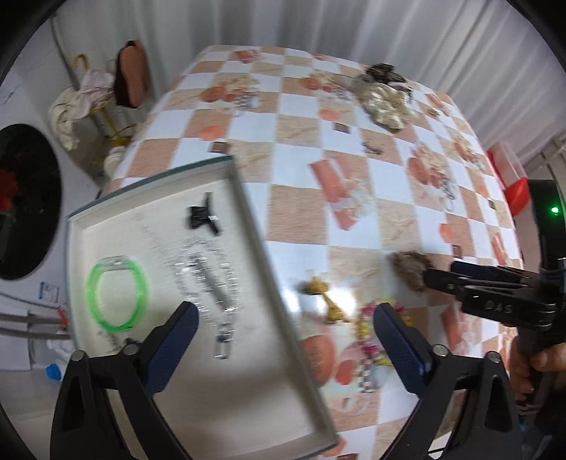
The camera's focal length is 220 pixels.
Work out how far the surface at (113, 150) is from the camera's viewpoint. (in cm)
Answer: 58.5 centimetres or so.
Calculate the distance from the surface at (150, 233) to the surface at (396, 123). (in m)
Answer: Estimated: 0.378 metres.
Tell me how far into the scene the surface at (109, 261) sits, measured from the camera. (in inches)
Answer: Maybe 6.5 inches.
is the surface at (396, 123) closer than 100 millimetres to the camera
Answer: no
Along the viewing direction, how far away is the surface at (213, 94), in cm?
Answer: Somewhere near 28.3 centimetres.
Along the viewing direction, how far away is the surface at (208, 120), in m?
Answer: I'd say 0.260 metres.
